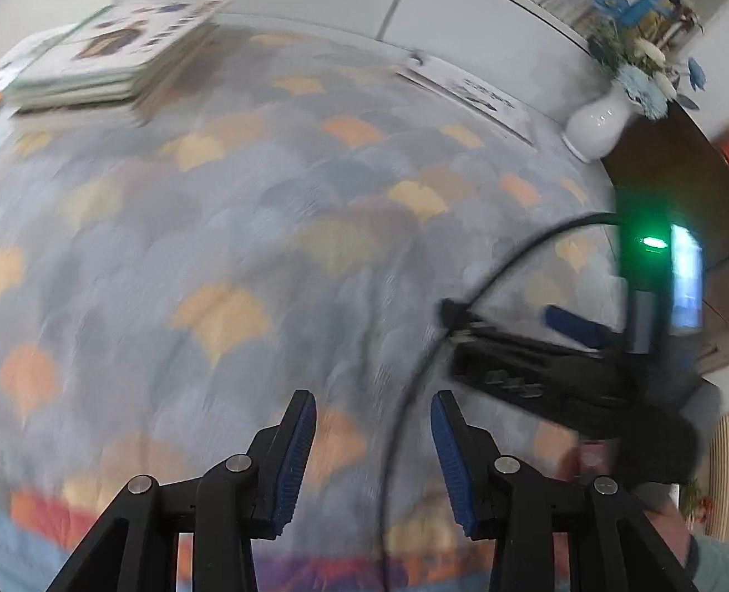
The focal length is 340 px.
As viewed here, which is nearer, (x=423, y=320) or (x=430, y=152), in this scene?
(x=423, y=320)

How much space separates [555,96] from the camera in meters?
0.496

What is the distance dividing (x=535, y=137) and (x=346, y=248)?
40.6cm

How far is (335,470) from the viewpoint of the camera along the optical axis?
0.174 m

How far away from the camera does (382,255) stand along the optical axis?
0.246m

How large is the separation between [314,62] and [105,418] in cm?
42.1

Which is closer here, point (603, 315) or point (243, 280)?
point (243, 280)

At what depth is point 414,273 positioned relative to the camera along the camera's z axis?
0.813 feet

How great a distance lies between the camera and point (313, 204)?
0.246 metres

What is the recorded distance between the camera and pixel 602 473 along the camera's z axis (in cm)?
11.4

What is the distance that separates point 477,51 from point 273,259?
20.44 inches

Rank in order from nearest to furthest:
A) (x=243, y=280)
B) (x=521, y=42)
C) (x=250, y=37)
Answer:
(x=243, y=280) < (x=250, y=37) < (x=521, y=42)

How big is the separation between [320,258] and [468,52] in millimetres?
494

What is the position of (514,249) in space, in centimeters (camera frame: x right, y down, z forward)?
(14.1, -4.5, 29.8)

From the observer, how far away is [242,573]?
0.043m

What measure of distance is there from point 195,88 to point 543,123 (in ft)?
1.809

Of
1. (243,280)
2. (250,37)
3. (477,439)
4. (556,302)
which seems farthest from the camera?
(250,37)

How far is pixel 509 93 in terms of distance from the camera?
509 mm

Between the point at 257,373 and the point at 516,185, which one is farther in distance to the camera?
the point at 516,185

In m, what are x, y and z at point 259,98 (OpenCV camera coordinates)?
(-0.103, -0.195, 0.285)

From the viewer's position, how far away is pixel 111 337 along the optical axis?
16.2 centimetres

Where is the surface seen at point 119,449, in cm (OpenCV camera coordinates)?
(-13.7, 8.3, 13.8)

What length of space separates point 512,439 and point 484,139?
1.113 ft
